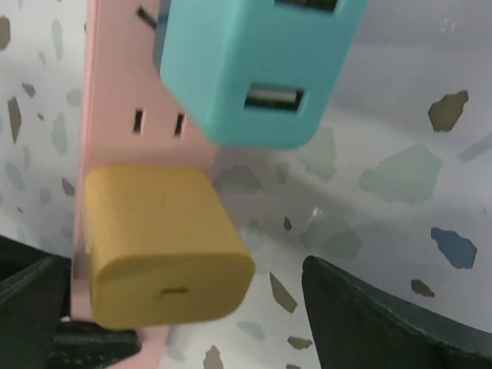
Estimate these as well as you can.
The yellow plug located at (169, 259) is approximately 4 centimetres in width.
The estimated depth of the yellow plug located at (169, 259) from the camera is 10 centimetres.
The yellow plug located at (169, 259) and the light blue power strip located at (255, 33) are 5 centimetres apart.
